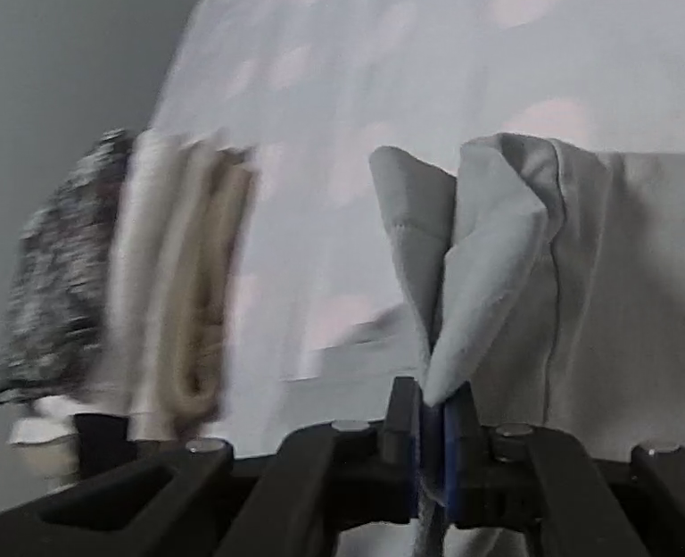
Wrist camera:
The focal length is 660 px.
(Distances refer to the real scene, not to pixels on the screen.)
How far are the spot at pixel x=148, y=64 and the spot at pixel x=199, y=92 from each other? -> 128.3 centimeters
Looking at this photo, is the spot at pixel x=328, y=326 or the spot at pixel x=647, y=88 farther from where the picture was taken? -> the spot at pixel x=328, y=326
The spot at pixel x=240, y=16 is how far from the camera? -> 102.9 centimeters
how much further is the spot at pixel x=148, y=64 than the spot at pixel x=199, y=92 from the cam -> 112.5 centimeters
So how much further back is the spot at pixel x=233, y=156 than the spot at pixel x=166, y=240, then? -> 9.5 centimeters
